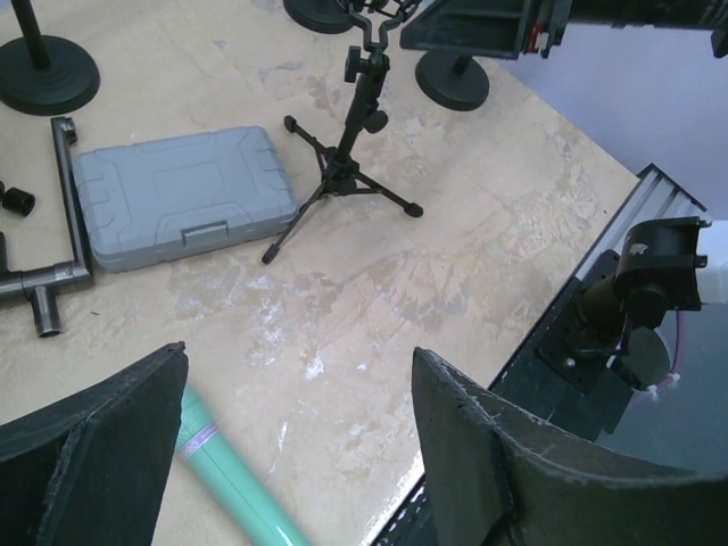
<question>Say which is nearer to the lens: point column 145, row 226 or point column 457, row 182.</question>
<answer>Should be point column 145, row 226.</answer>
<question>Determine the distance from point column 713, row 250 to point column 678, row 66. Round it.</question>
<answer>roughly 34 cm</answer>
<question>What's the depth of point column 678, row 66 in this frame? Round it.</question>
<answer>The camera is 66 cm from point column 678, row 66.</answer>
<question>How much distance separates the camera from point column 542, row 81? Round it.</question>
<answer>Estimated at 77 cm.</answer>
